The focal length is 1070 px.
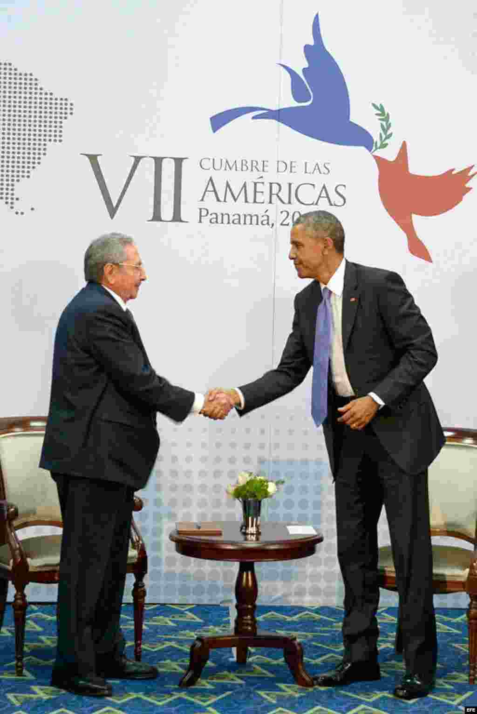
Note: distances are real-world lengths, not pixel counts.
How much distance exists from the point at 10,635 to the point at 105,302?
1901mm

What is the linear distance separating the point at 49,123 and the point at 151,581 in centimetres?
258

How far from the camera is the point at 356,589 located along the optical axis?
441 cm

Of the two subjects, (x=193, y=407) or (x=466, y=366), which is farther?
(x=466, y=366)

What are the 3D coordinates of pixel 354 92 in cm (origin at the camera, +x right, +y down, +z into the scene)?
(65, -147, 594)

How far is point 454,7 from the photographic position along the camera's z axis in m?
5.97

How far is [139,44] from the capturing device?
19.1 ft

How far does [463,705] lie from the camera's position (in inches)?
162

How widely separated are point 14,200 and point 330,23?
2.00 m

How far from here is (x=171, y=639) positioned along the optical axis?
5137 millimetres

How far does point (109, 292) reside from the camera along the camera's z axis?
14.2 feet

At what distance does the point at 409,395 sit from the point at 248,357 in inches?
70.2

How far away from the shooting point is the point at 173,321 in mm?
5902

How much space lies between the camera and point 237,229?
233 inches

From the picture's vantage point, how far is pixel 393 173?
235 inches

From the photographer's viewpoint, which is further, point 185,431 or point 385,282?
point 185,431

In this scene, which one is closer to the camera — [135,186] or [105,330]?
[105,330]

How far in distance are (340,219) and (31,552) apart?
2529 millimetres

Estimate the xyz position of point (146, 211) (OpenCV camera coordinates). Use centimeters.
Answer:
(-51, -80, 585)

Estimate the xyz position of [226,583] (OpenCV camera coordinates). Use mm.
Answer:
(-66, 1267, 5961)

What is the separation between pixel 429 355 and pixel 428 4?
2.64 meters
